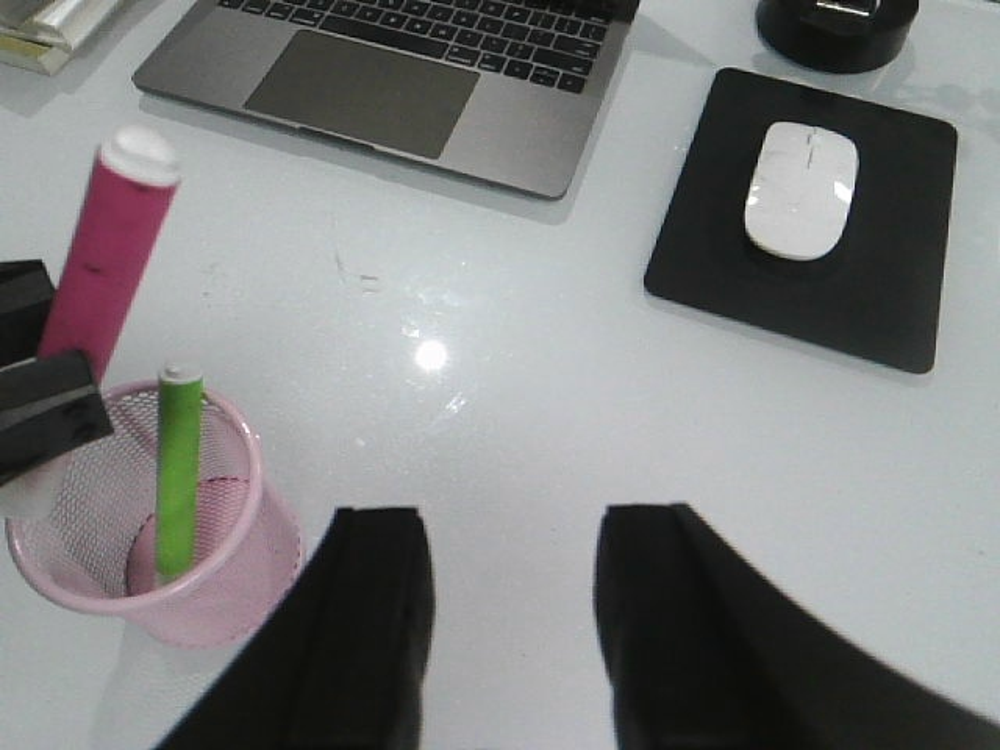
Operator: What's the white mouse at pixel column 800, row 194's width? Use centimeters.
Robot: Approx. 5.6cm
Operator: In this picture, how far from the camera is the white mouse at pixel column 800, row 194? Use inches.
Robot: Approx. 18.0in
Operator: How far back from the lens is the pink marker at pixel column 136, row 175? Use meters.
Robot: Approx. 0.149m
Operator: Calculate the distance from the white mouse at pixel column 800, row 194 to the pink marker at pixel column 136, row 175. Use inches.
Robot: Approx. 15.8in
